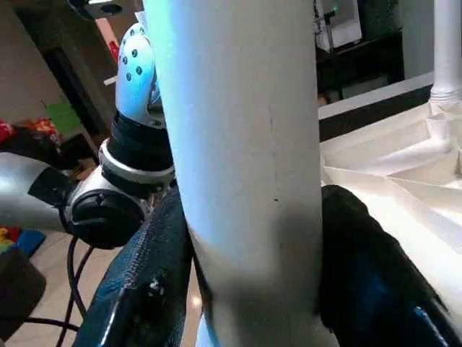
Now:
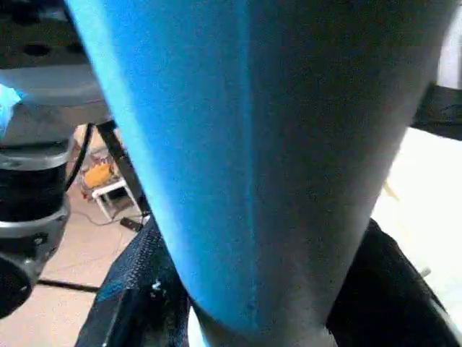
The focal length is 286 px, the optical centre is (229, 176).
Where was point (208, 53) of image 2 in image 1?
out of view
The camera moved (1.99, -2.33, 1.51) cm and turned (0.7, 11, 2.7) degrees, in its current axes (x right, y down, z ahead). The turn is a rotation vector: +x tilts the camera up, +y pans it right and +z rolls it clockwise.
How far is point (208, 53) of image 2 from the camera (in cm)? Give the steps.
Same point in image 1: out of view, so can't triangulate
Depth ≈ 3.6 cm
